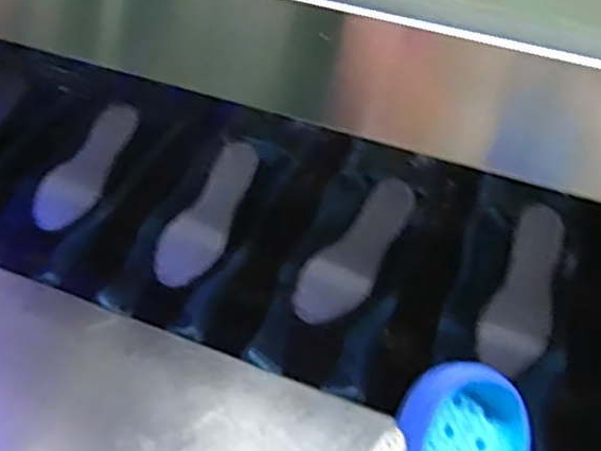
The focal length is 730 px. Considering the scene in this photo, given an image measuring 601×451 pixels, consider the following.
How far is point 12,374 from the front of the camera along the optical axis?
737mm

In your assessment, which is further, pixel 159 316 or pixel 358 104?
pixel 358 104

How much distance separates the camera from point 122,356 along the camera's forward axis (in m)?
0.76

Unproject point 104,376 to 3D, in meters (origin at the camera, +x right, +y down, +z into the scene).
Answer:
(-0.201, 0.153, 0.745)

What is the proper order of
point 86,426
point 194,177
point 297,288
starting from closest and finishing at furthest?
1. point 86,426
2. point 297,288
3. point 194,177

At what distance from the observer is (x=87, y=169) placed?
3.203ft

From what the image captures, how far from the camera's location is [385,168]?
1.08 metres

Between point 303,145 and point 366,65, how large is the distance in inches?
7.71

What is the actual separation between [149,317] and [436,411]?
1.644ft

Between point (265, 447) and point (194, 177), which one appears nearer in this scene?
point (265, 447)

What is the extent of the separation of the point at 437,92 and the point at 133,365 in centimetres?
47.0

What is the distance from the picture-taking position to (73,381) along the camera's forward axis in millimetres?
738

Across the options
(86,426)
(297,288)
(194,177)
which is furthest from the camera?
(194,177)

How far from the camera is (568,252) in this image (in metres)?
0.97

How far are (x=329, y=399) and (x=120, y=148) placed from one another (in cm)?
46.7

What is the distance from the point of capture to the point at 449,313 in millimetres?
897

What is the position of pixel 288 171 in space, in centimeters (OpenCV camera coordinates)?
(-1.9, -8.1, 107.2)

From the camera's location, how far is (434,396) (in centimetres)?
45.3

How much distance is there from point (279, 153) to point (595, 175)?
0.48 meters

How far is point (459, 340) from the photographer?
867 millimetres

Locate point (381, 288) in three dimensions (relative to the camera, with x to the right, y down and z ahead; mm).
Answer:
(94, 73, 881)

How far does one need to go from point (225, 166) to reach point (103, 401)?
13.90 inches
